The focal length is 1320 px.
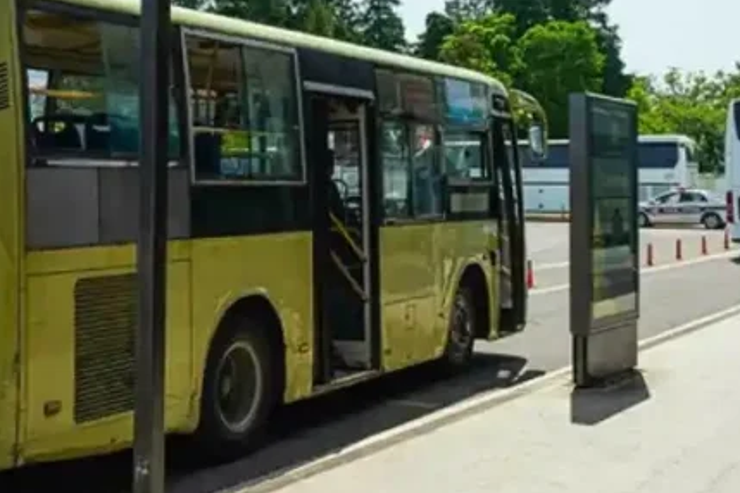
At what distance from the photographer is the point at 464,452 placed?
8960mm

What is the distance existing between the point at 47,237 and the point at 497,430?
13.5ft

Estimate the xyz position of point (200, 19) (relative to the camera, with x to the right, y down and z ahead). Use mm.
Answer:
(-1087, -1467, 8422)

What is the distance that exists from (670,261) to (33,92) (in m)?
25.3

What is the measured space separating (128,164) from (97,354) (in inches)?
44.2

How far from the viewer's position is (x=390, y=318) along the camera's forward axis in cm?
1091

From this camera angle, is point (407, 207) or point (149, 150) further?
point (407, 207)

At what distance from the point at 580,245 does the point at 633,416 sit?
172cm

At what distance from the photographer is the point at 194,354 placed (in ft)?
27.0

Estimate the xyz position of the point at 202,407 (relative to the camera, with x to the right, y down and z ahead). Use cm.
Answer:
(-107, 103, 851)

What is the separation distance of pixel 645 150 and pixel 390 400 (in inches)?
1901

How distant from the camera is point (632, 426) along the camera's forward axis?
1019 cm

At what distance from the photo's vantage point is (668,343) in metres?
15.1

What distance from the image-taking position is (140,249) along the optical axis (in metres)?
6.11

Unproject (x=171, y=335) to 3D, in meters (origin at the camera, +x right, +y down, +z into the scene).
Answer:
(-1.20, 0.54, 7.99)

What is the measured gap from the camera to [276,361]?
9392 millimetres

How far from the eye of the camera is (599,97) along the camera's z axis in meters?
12.3

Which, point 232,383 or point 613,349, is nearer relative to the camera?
point 232,383

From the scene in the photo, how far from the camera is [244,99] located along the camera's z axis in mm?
8879

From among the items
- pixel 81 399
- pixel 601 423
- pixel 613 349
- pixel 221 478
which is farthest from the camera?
pixel 613 349

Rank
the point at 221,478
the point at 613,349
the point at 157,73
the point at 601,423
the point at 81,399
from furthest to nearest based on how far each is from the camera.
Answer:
1. the point at 613,349
2. the point at 601,423
3. the point at 221,478
4. the point at 81,399
5. the point at 157,73

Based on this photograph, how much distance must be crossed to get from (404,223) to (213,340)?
118 inches
